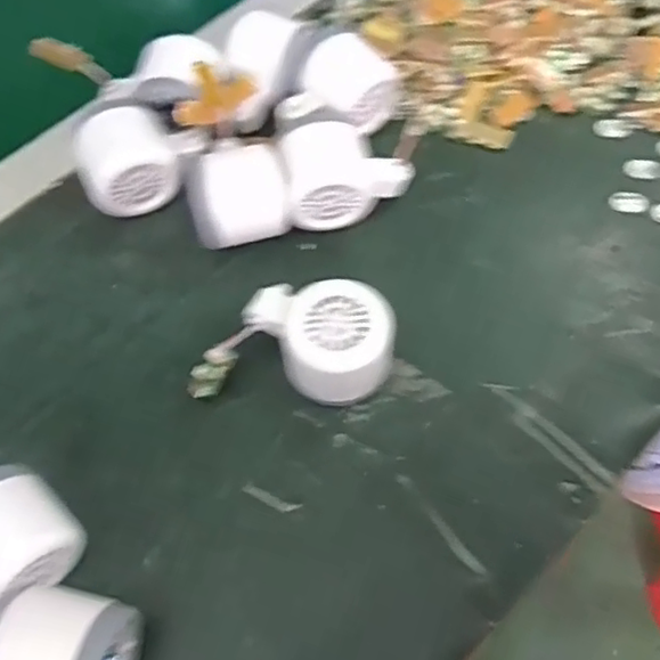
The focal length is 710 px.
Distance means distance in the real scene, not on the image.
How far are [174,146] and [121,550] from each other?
0.26m

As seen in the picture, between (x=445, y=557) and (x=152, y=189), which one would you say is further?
(x=152, y=189)

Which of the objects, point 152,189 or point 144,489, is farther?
point 152,189

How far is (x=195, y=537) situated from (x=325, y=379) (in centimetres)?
11.2

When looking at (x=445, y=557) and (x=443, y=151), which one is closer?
(x=445, y=557)

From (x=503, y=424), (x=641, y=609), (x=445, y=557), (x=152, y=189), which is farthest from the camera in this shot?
(x=641, y=609)

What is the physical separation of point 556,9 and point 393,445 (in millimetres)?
376

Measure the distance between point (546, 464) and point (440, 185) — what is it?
0.21 meters

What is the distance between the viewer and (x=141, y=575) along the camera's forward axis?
14.42 inches

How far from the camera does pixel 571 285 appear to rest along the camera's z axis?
1.491ft

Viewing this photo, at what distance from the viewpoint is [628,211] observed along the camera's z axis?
1.572 ft

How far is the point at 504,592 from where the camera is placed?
1.183 ft

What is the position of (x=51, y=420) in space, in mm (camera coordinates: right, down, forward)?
(-167, 54, 419)

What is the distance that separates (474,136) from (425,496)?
0.869 ft

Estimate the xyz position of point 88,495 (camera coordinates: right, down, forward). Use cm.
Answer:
(-13.6, 9.3, 39.1)

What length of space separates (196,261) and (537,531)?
271mm

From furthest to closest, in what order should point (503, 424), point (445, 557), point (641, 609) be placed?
point (641, 609), point (503, 424), point (445, 557)

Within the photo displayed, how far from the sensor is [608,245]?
1.523 ft

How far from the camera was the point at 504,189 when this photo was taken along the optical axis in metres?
0.49

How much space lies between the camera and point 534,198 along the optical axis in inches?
19.28

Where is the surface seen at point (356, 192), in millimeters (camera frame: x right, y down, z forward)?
(17, -88, 454)

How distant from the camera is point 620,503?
1.10 metres

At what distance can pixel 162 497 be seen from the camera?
39.1 cm
